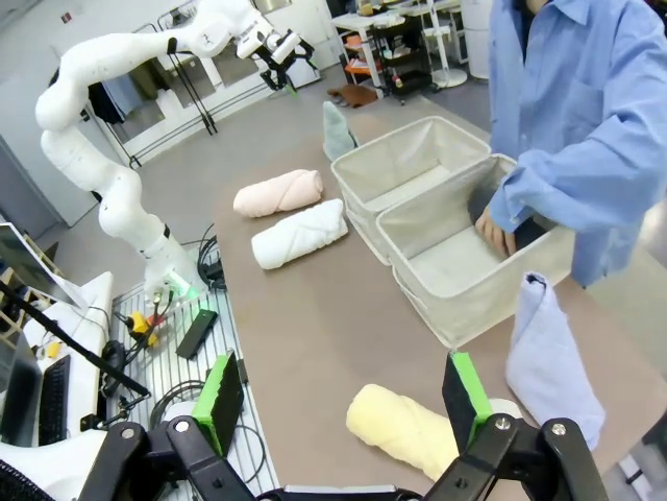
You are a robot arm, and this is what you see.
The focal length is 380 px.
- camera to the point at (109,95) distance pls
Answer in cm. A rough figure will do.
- About 334 cm
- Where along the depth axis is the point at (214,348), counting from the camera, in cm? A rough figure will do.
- About 93 cm
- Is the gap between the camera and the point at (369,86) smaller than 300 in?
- Yes
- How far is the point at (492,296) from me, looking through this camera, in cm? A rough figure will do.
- About 53 cm
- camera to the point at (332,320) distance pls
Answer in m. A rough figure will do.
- About 0.70 m
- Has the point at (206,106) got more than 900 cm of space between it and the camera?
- No
